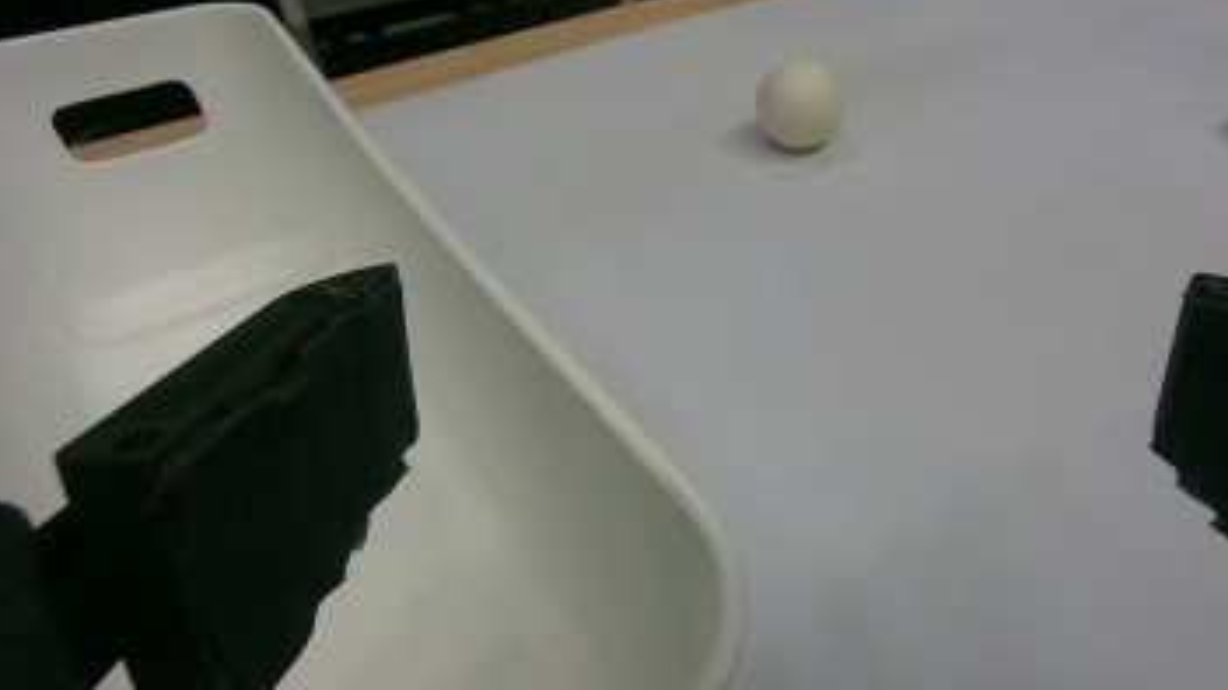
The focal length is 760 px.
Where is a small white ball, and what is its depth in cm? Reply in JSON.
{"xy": [799, 103], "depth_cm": 34.0}
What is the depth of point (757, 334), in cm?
26.4
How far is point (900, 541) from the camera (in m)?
0.20
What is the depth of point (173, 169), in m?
0.26
